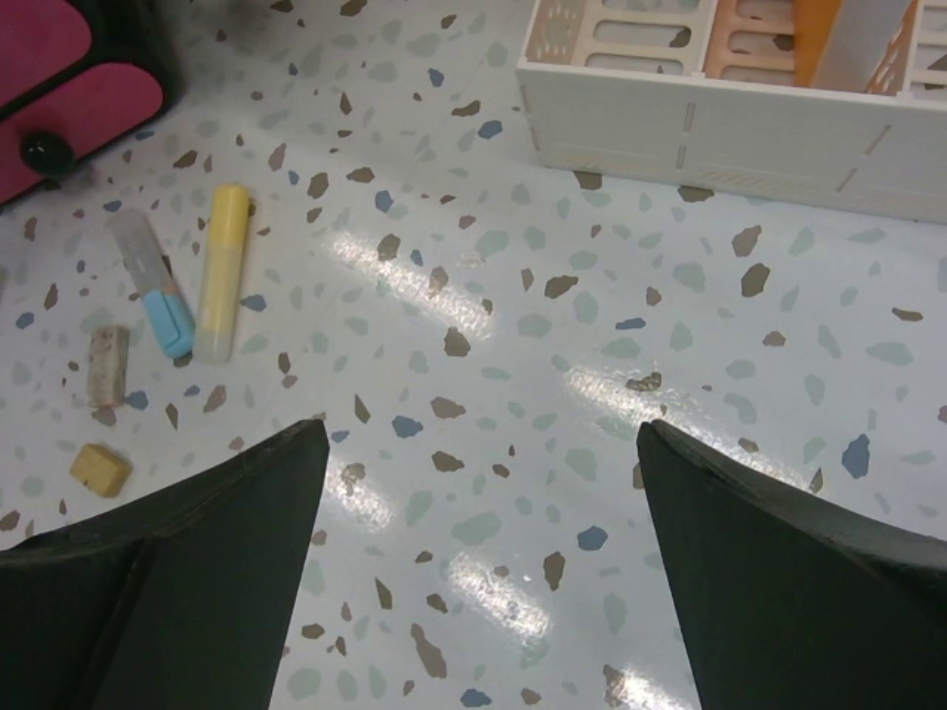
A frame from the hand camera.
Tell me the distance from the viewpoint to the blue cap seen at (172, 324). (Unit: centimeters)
approx. 37.1 cm
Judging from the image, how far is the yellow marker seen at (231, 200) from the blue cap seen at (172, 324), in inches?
approx. 3.5 in
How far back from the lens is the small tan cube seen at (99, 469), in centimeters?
approx. 36.5 cm
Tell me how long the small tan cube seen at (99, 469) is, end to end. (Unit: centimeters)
approx. 3.5 cm
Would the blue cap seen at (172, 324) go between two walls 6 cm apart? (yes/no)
yes
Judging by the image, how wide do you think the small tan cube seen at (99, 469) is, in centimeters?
approx. 2.4 cm
